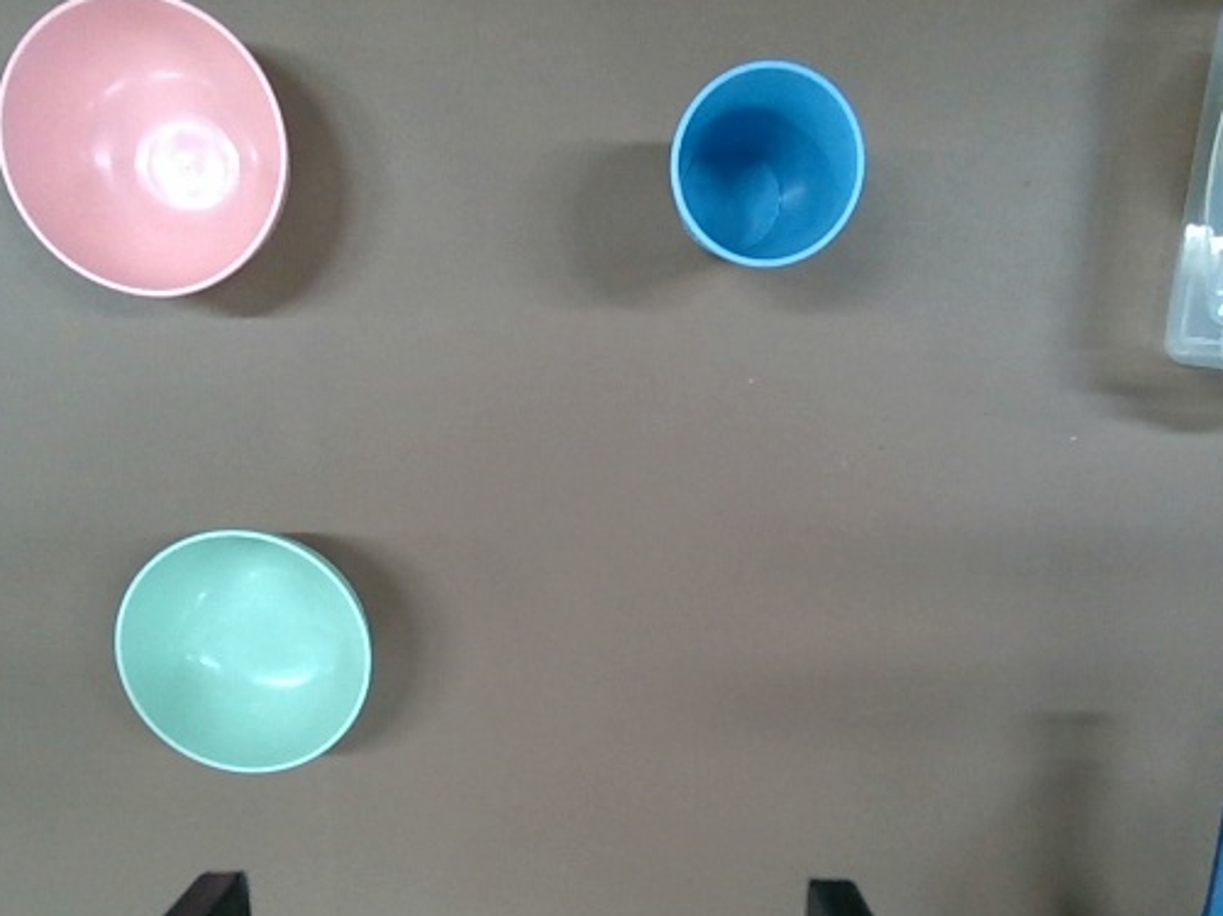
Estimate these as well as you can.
Is a finger opening of 5 cm wide enough for the green bowl seen at (x=242, y=638)? -> Nope
Which horizontal direction should the green bowl seen at (x=242, y=638) be moved so that it is in the centre of the image, not off to one side? -> right
